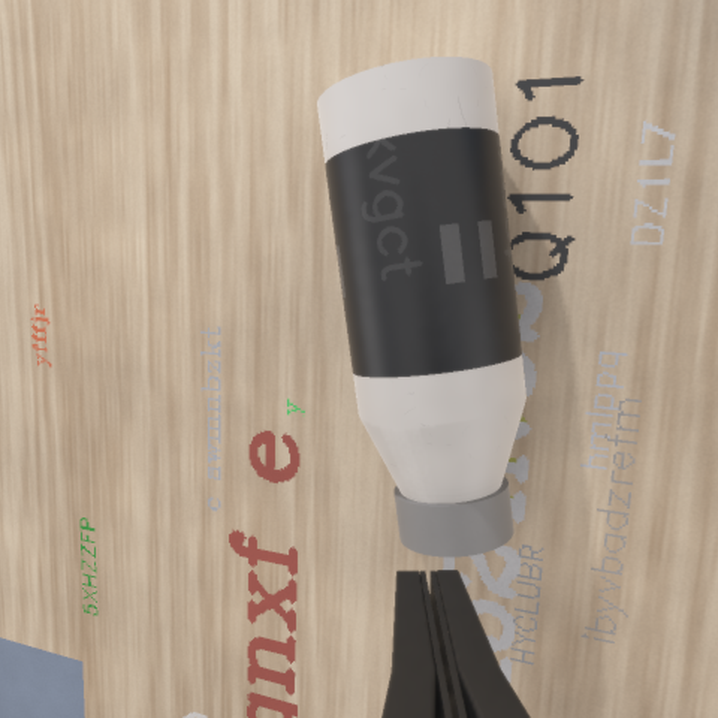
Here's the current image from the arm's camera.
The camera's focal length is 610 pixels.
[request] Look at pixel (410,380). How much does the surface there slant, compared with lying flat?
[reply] 6°
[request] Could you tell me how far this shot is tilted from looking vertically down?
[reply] 19°
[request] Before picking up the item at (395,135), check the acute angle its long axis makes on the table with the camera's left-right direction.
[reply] 82°
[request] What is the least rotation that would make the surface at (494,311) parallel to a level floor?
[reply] 54°
